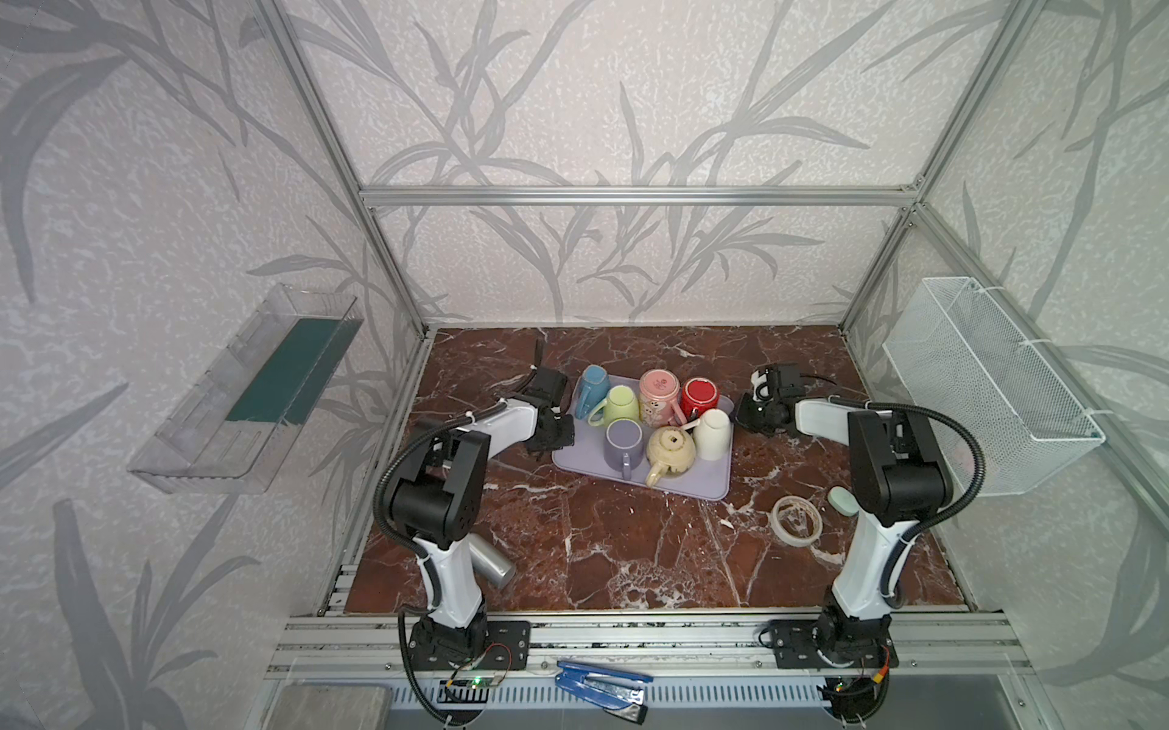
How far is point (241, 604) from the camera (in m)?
0.689
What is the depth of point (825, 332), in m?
1.235
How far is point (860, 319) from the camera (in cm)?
123.1
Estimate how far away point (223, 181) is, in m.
0.659
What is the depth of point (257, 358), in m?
0.719
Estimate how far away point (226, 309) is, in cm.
67.2
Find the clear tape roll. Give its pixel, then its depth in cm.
(796, 521), 89.4 cm
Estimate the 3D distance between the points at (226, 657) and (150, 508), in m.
0.273
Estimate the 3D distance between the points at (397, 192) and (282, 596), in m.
0.795
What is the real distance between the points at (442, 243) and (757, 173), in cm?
73.9
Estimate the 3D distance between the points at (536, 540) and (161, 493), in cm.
54.8
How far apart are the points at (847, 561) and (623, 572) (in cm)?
38.4
